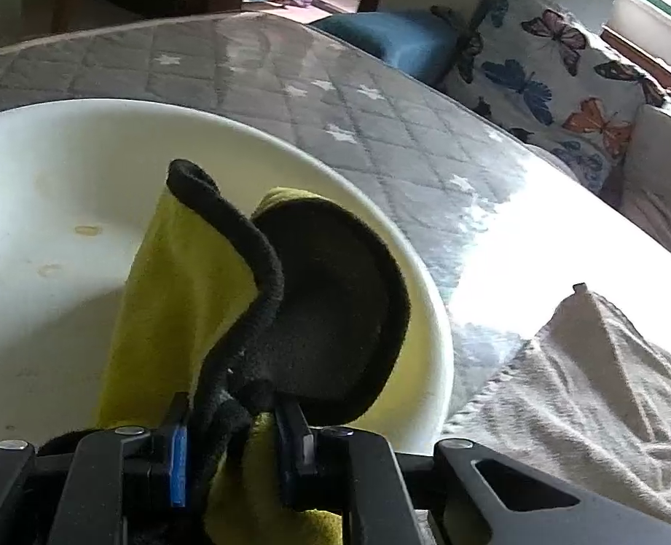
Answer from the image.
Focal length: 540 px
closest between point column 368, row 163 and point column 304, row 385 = Point column 304, row 385.
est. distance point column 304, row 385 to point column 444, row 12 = 70.4 in.
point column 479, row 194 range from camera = 16.2 in.
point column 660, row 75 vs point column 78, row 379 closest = Point column 78, row 379.
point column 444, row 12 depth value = 64.6 in.
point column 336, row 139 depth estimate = 15.5 in.
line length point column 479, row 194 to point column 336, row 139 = 4.6 in.
